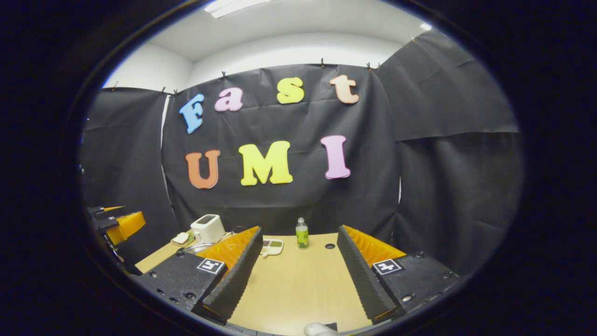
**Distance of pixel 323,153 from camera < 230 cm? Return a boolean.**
True

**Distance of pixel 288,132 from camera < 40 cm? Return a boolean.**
False

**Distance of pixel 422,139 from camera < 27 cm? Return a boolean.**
False

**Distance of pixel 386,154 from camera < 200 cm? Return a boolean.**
True

